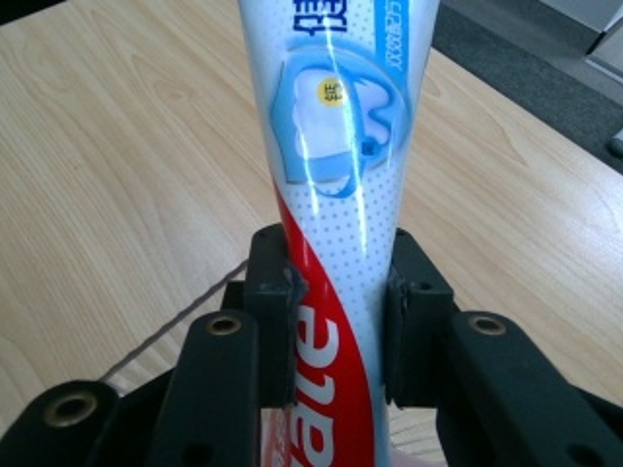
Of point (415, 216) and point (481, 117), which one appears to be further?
point (481, 117)

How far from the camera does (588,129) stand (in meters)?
1.177

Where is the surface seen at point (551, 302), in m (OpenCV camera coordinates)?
(0.142, 0.041, 0.256)

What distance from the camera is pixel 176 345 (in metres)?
0.228

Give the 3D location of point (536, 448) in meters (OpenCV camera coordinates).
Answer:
(0.025, 0.024, 0.048)

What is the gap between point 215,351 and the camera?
64 mm

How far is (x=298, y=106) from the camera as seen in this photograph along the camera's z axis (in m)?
0.081

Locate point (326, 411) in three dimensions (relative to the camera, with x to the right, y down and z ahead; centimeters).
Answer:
(0.3, 3.5, 8.3)

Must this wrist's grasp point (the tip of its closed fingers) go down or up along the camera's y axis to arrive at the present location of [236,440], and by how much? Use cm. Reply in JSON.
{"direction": "down", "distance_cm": 1.8}

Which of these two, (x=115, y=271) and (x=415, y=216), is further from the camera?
(x=415, y=216)

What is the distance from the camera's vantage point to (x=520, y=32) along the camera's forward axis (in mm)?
1362

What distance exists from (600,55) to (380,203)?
1604 millimetres

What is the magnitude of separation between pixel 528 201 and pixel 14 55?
408 millimetres

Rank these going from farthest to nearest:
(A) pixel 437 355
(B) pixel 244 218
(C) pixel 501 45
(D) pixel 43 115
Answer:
(C) pixel 501 45 > (D) pixel 43 115 > (B) pixel 244 218 > (A) pixel 437 355

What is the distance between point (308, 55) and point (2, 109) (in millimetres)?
323

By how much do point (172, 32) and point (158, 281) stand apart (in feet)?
0.755

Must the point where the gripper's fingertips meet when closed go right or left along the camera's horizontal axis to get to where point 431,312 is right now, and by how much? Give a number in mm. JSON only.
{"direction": "right", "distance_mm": 18}

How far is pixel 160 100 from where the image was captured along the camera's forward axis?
0.315m

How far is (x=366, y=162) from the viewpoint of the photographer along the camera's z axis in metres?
0.082

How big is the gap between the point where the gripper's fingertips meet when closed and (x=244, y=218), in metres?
0.165

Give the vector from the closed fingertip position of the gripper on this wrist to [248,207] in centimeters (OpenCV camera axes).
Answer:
(-4.5, -2.3, 16.2)

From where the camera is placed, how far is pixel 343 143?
0.082m

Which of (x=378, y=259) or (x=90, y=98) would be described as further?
(x=90, y=98)

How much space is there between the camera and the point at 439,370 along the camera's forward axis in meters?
0.078

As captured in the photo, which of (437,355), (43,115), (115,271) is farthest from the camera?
(43,115)

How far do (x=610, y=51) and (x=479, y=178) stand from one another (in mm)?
1411

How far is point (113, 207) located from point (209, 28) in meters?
0.189
